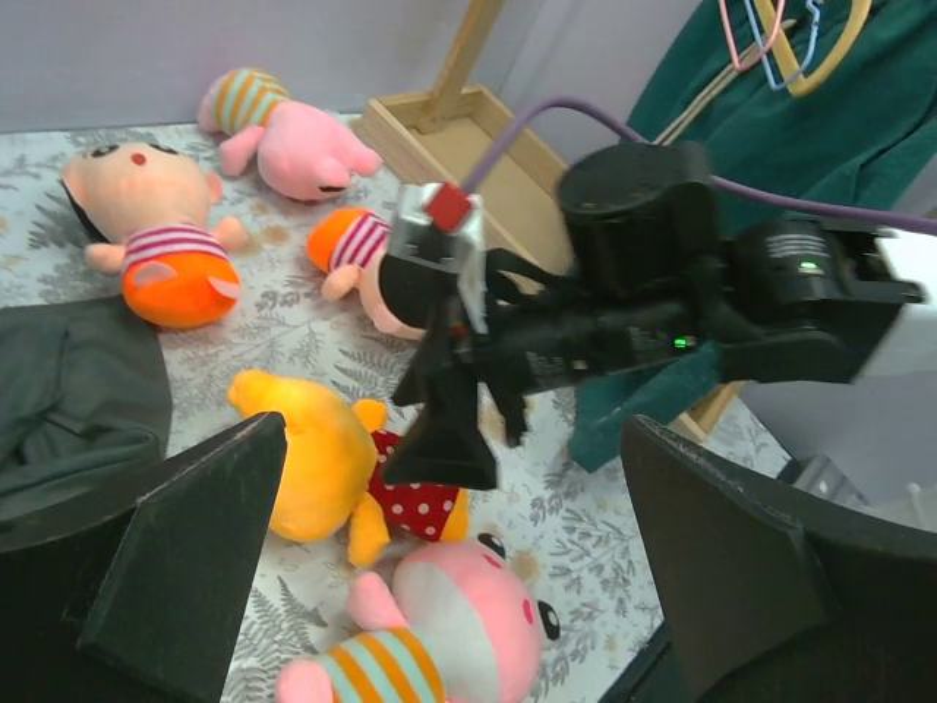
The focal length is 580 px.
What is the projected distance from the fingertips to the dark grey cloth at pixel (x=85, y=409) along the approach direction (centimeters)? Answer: The dark grey cloth at pixel (x=85, y=409) is 15.3 centimeters ahead.
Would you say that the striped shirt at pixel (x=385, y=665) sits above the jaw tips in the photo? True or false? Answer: False.
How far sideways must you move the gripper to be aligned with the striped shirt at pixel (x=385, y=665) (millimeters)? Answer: From here, 42 millimeters left.
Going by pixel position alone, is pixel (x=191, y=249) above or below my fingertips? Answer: Pixel (x=191, y=249) appears above the fingertips in the image.
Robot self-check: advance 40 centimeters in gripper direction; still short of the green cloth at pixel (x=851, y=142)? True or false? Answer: false
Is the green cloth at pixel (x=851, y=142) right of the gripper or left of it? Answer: Right for the green cloth at pixel (x=851, y=142).
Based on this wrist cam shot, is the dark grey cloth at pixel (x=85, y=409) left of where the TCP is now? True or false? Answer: true
